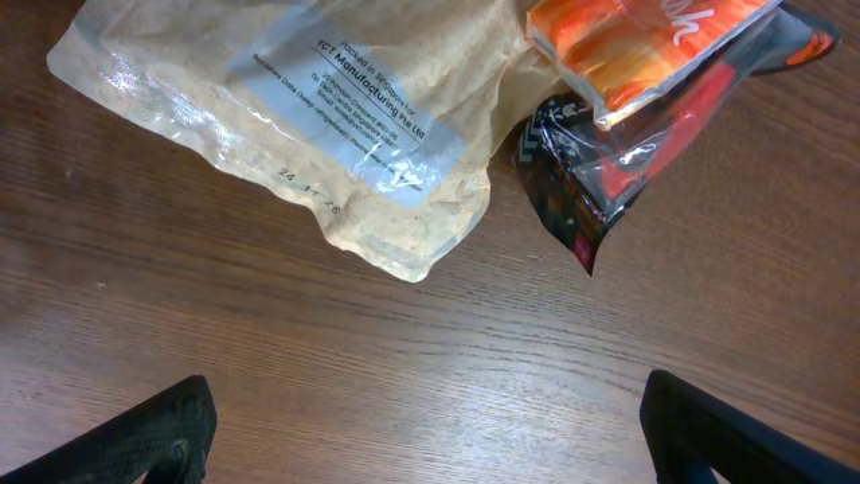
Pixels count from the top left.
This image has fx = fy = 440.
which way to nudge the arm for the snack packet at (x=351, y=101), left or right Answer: left
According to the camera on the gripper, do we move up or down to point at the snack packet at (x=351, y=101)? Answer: up
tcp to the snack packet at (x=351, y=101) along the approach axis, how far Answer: 70mm
